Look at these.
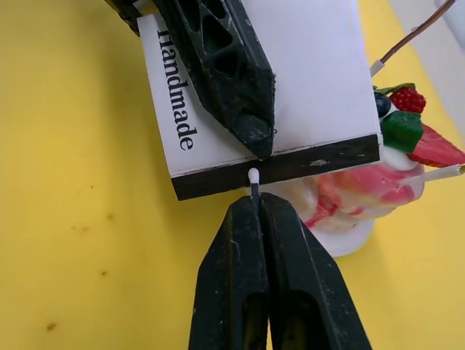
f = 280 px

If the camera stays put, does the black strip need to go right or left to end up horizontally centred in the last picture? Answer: Left.
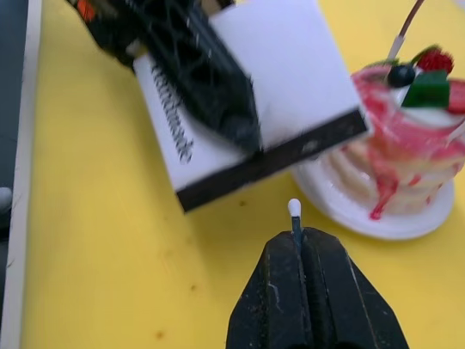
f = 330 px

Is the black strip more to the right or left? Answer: Right.
